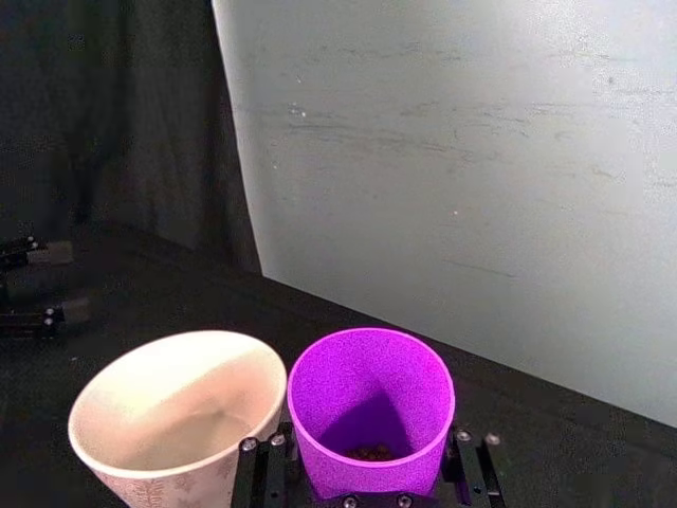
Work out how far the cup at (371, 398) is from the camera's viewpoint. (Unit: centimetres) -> 16.1 centimetres
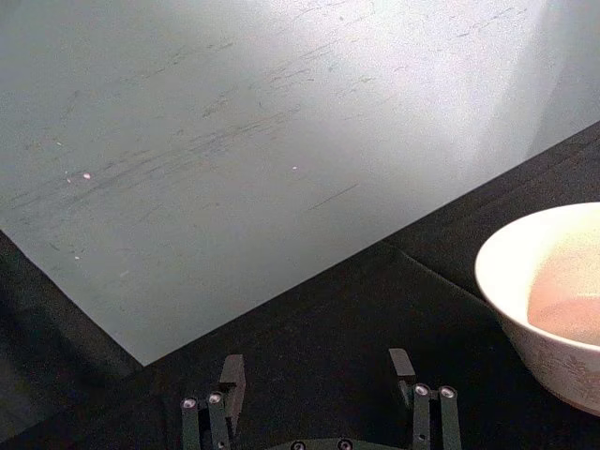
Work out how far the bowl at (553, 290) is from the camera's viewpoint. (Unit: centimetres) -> 26.9 centimetres
